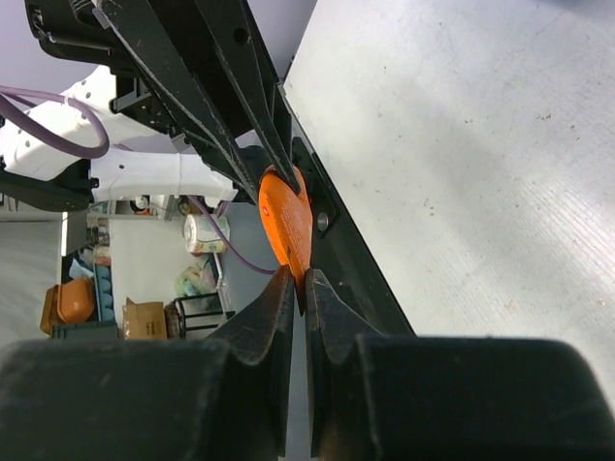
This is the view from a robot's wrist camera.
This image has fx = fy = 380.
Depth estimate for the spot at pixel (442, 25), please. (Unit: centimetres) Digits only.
43.3
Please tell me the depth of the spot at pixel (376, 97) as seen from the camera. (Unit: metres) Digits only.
0.532
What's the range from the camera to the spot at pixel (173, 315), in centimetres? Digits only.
228.2
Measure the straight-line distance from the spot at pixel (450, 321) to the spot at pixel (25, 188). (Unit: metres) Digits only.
0.500
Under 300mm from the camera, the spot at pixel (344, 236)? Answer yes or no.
No
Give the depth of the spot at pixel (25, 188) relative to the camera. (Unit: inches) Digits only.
16.8
